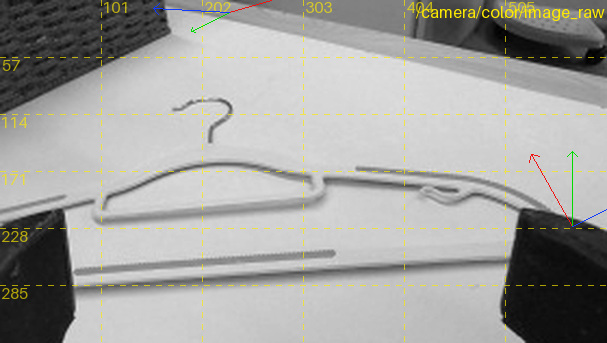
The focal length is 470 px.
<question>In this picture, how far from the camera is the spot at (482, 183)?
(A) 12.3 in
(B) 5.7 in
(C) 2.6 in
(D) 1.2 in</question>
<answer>A</answer>
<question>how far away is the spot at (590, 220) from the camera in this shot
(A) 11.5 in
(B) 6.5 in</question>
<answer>A</answer>
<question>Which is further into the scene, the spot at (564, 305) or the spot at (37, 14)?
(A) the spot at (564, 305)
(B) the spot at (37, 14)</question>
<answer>B</answer>
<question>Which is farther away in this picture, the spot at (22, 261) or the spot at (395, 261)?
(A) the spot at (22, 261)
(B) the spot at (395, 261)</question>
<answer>B</answer>
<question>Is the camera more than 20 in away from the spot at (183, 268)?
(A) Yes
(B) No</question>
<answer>B</answer>
